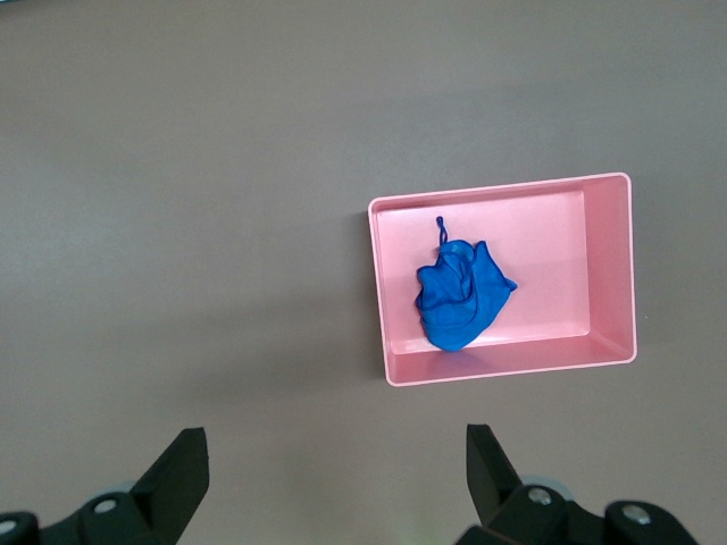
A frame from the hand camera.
Looking through the camera, the pink bin at (545, 233) is about 63 centimetres away.
The straight-line distance between the pink bin at (545, 233) and the cloth at (461, 295) is 16 centimetres.
In this image, the depth of the cloth at (461, 295) is roughly 62 centimetres.
Point (470, 286) lies at roughly 61 centimetres from the camera.
